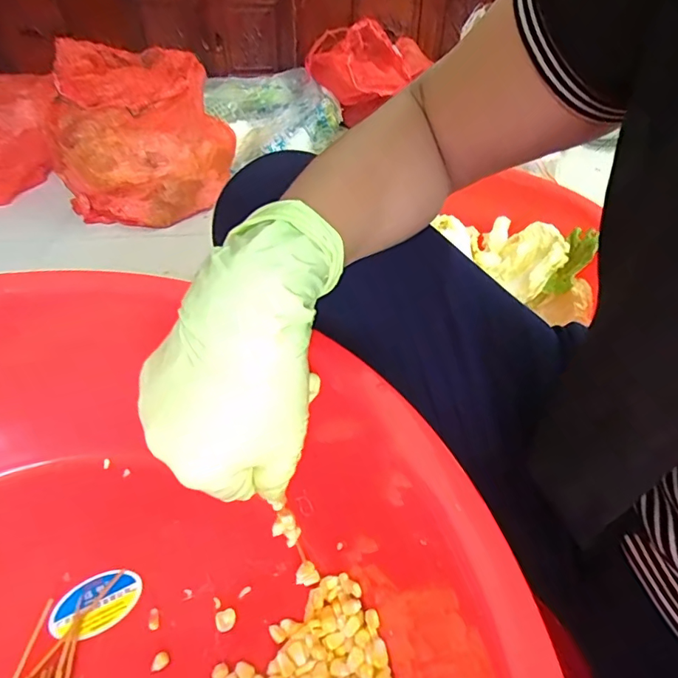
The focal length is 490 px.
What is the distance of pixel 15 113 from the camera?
4.152 ft

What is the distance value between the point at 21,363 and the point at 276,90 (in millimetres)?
1293

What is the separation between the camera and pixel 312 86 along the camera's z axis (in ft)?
4.654

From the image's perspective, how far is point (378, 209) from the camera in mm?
288

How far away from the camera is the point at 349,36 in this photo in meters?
1.336

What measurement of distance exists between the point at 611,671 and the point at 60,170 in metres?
1.277

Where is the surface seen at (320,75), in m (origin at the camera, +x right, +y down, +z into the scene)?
(-0.053, -0.765, 1.416)

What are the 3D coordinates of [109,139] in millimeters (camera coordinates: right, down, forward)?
(-491, -427, 1043)

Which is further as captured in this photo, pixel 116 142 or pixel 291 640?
pixel 116 142

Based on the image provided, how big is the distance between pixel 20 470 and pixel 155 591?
156mm

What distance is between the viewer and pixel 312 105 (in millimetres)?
1337

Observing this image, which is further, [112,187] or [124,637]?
[112,187]

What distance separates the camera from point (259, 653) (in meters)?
0.314

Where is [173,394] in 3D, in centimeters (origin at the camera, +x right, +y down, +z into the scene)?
(-7.8, 2.6, 22.9)

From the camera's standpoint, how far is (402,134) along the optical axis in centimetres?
30.3

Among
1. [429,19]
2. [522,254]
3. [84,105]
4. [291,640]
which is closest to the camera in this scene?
[291,640]

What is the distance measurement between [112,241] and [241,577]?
952 mm

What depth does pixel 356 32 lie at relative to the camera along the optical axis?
1.345 m

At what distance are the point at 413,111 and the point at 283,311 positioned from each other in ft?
0.623

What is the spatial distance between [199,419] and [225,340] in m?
0.040

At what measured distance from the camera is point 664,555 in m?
0.222

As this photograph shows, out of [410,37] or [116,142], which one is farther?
[410,37]

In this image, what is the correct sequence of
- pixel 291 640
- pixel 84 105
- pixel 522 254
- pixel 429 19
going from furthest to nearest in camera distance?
pixel 429 19 > pixel 84 105 > pixel 522 254 > pixel 291 640
